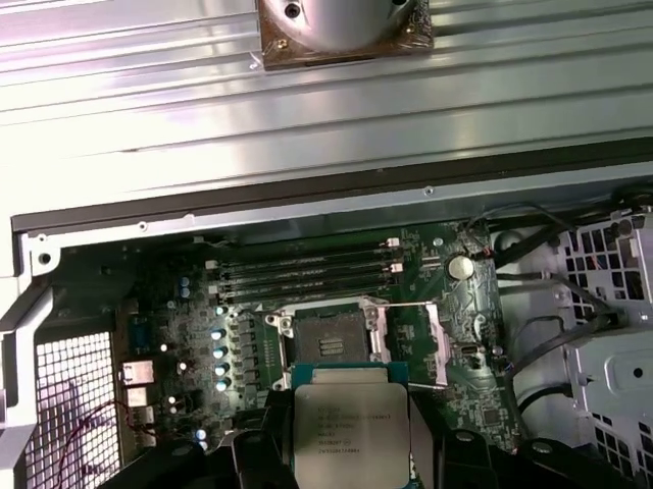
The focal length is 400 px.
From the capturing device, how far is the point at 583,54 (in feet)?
1.220

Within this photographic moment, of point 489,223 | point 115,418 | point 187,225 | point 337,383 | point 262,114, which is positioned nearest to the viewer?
point 337,383

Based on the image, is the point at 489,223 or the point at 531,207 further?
the point at 489,223

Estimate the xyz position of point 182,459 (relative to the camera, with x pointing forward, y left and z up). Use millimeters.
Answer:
(95, 34, -50)

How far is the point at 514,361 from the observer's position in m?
0.341

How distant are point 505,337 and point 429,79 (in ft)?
0.794

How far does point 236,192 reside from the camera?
192 mm

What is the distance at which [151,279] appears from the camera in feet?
1.116

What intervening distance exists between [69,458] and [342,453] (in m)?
0.197

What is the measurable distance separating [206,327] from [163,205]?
0.552 feet

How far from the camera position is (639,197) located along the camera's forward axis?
0.890ft

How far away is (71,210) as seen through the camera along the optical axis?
7.57 inches

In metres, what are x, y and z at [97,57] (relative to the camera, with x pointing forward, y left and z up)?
(0.386, 0.222, 0.186)

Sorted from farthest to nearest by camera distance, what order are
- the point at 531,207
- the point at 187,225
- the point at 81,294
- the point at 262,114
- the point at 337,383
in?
the point at 262,114 → the point at 531,207 → the point at 81,294 → the point at 187,225 → the point at 337,383

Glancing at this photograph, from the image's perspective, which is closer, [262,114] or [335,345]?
[335,345]

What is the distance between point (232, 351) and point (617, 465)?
0.312 metres

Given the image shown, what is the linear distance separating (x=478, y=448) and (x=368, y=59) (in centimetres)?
35.9

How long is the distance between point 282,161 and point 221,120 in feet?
0.229

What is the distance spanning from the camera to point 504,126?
36.8cm

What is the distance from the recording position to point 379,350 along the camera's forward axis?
1.058ft

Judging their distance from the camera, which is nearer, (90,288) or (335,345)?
(90,288)

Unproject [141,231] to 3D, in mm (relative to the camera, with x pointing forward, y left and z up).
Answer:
(193, 89, 9)

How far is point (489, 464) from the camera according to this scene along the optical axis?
94mm
